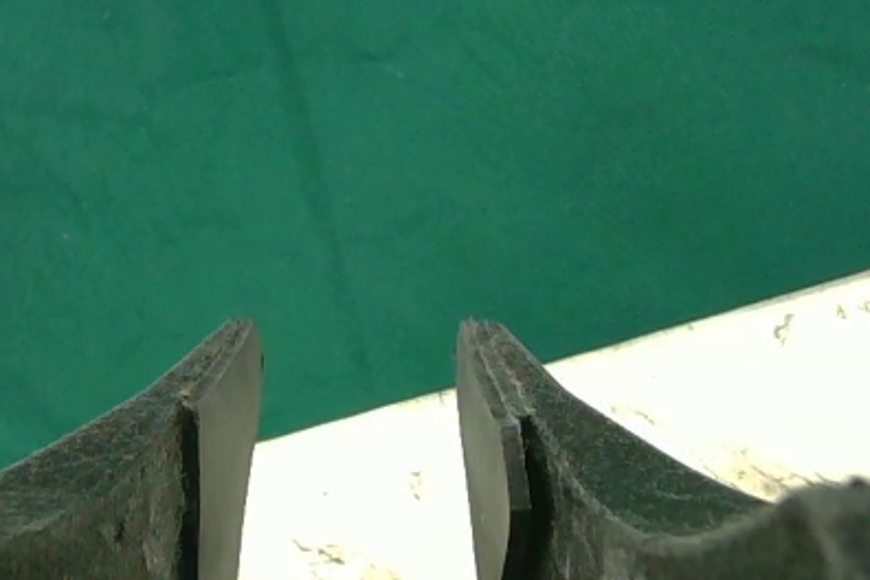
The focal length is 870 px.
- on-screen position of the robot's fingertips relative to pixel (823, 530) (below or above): above
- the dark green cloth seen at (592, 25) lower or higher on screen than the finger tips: higher
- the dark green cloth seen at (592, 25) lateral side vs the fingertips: right
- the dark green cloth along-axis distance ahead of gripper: 162 millimeters
